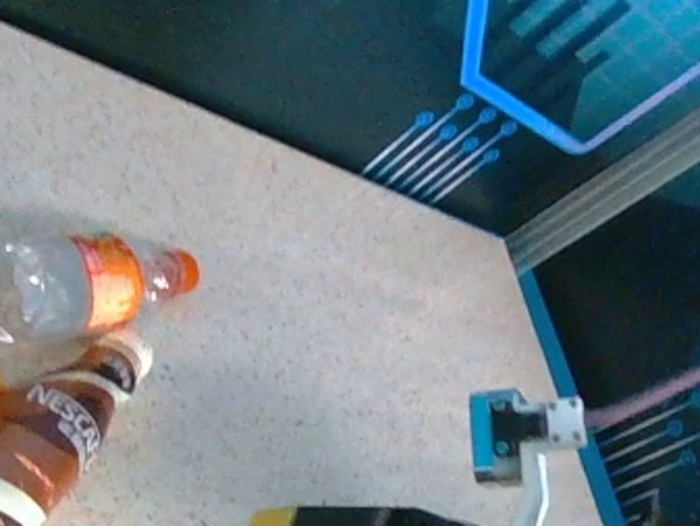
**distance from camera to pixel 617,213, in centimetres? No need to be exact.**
95

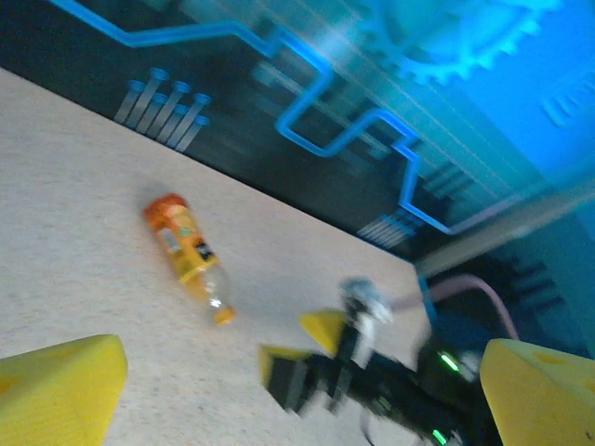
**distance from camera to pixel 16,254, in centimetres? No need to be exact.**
42

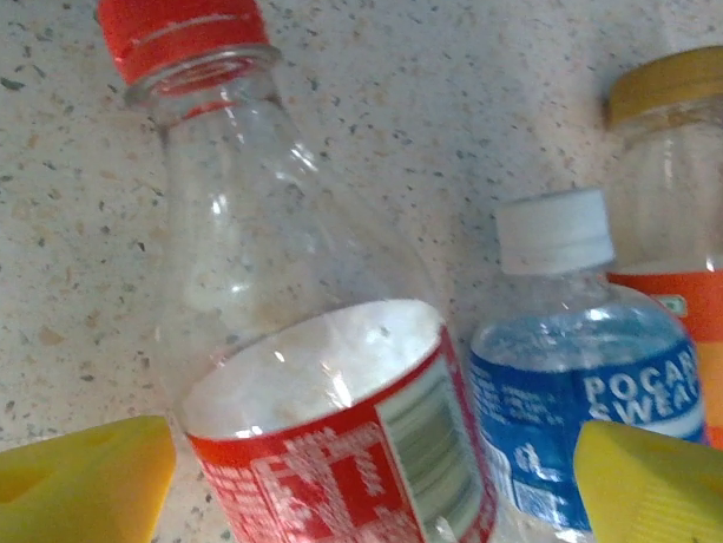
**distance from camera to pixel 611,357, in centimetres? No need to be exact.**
11

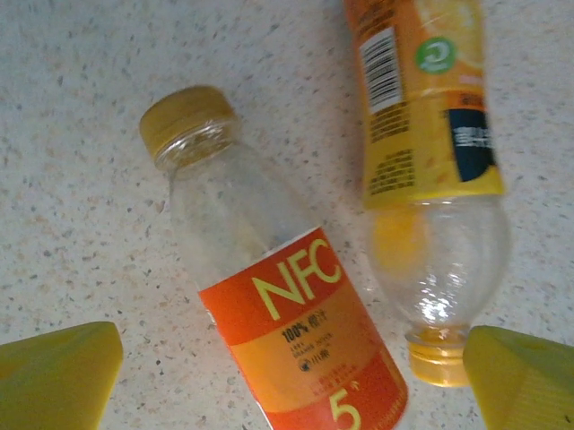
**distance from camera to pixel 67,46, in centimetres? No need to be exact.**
16

